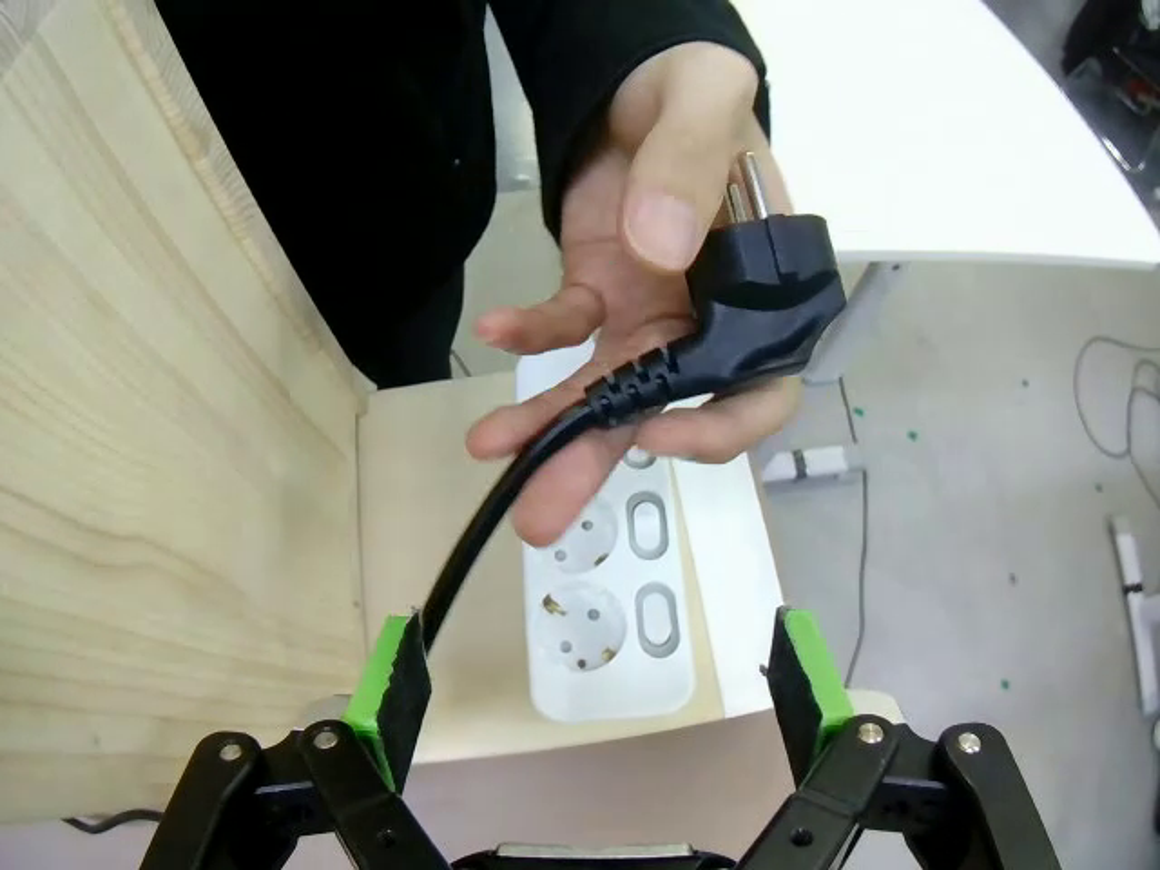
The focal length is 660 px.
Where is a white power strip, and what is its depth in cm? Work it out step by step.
Pixel: (606, 617)
Edge pixels: (524, 595), (681, 579)
Span in the image = √((681 - 524)² + (595 - 579)²) = 158 px
Actual span ≈ 6.7 cm
Depth = focal length · actual span / span in the image = 660 · 6.7 / 158 = 28.0 cm
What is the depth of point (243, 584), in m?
0.183
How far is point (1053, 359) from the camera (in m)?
1.481
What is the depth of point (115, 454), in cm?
12.5
